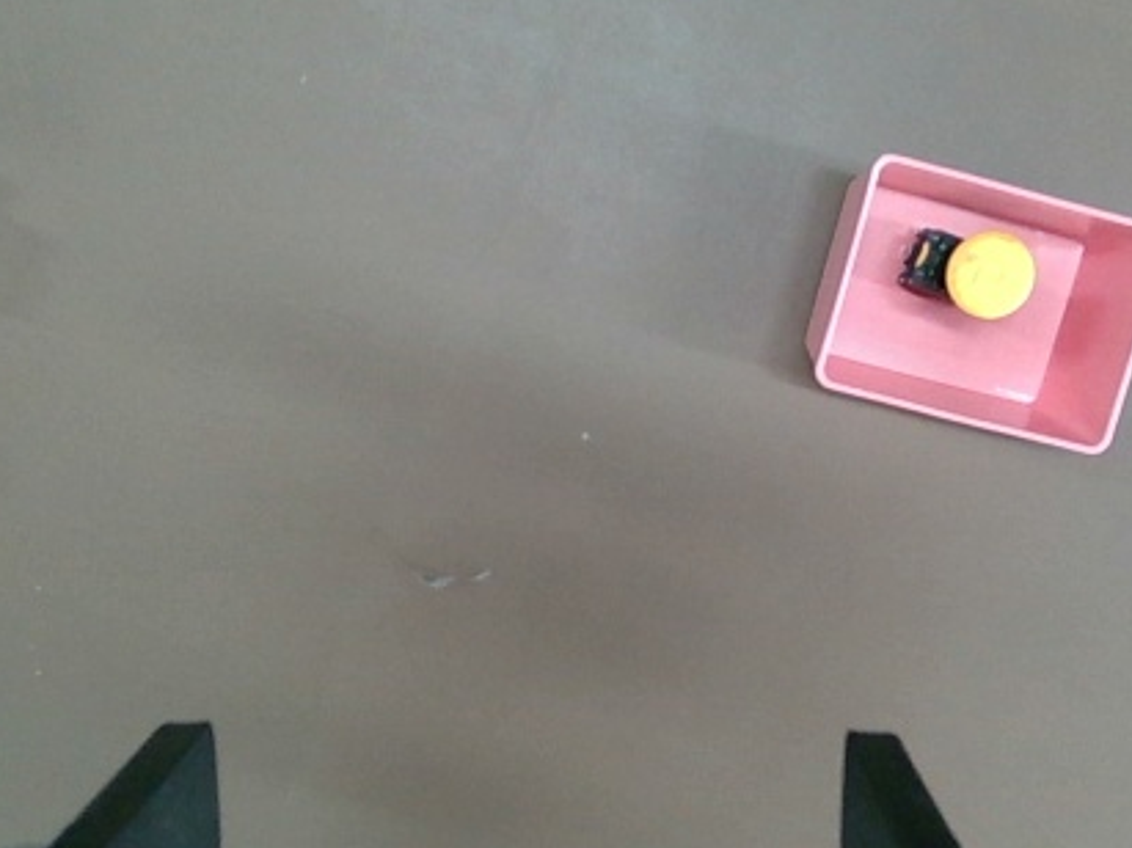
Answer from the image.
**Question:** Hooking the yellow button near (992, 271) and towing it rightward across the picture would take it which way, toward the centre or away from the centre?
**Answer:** Away from the centre.

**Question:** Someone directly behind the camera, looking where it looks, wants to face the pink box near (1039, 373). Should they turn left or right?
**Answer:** Right.

